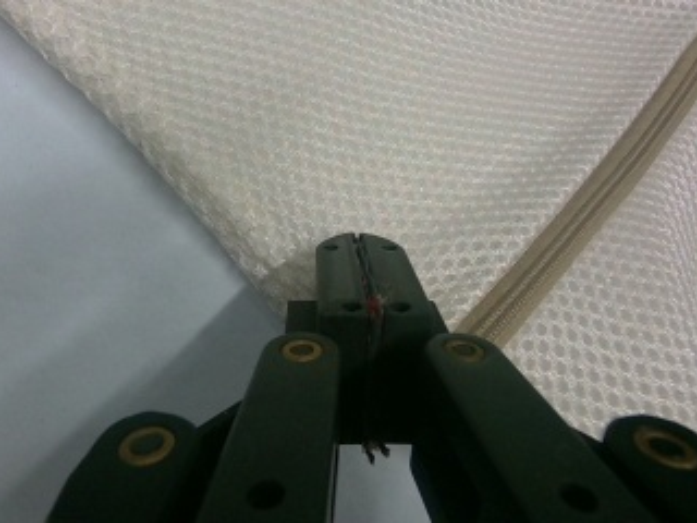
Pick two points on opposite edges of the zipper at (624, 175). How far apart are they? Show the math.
Physical size ≈ 1.2 cm
Edge pixels: (605, 159), (635, 184)
Size in pixels = √((635 − 605)² + (184 − 159)²) = 39 px
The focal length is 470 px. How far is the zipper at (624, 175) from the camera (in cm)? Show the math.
Distance from the camera = focal length × physical size / size in pixels = 470 × 1.2 / 39 = 14.5 cm
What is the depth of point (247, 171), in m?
0.11
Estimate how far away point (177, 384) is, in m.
0.10
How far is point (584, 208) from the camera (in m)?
0.13
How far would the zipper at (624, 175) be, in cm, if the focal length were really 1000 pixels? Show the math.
Distance from the camera = focal length × physical size / size in pixels = 1000 × 1.2 / 39 = 30.8 cm
